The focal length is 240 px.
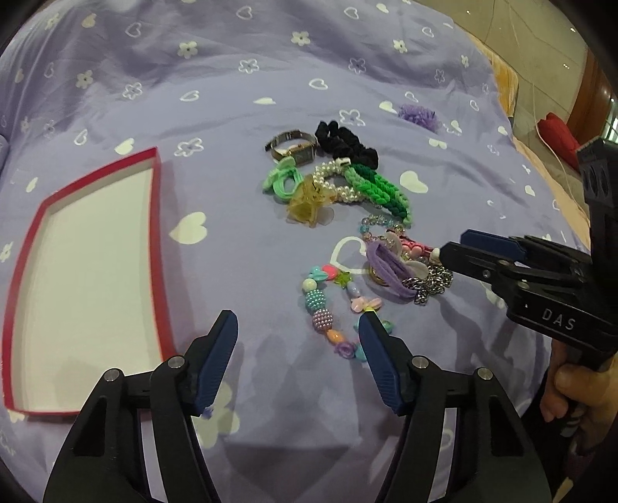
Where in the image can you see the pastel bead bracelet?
(325, 313)

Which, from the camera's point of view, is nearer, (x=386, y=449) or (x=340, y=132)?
(x=386, y=449)

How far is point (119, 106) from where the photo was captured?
0.296 metres

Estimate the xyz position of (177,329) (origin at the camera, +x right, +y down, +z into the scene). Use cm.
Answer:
(-8.2, 5.0, 14.2)

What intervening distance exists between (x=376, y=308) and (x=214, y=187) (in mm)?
193

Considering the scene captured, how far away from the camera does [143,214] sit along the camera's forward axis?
209mm

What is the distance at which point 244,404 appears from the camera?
11.1cm

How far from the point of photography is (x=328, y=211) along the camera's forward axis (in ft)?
0.706

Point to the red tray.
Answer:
[83,248]

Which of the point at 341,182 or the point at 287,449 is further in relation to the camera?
the point at 341,182

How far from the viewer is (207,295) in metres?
0.159

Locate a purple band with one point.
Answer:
(386, 267)

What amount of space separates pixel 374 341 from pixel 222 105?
393mm

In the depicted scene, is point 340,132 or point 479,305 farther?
point 340,132

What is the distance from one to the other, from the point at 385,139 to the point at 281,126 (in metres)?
0.147

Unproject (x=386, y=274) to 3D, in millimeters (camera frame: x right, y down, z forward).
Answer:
(60, 13, 153)

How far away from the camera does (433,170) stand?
0.267 m

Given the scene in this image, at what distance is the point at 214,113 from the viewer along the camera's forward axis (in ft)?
1.020

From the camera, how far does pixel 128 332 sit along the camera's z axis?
0.137m

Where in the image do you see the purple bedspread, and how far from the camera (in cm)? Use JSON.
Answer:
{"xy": [232, 116], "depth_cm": 30.6}

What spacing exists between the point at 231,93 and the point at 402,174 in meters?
0.315
